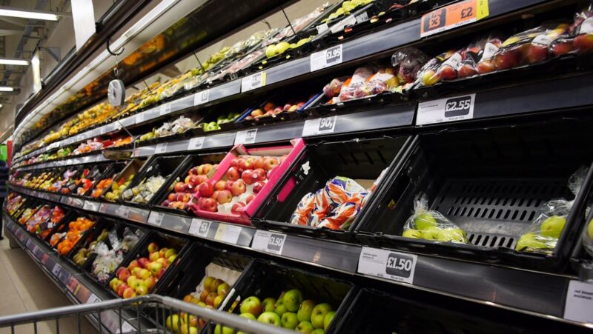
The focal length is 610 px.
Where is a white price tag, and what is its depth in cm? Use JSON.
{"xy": [388, 264], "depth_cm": 160.1}
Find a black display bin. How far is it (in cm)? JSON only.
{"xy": [324, 171], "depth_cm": 236.4}
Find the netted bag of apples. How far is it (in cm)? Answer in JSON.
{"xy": [551, 220], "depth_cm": 147.4}
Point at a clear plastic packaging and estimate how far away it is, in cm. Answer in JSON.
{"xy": [431, 224], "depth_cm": 173.5}
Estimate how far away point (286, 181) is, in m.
2.215
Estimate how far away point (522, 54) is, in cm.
162.9
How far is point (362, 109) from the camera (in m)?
2.054
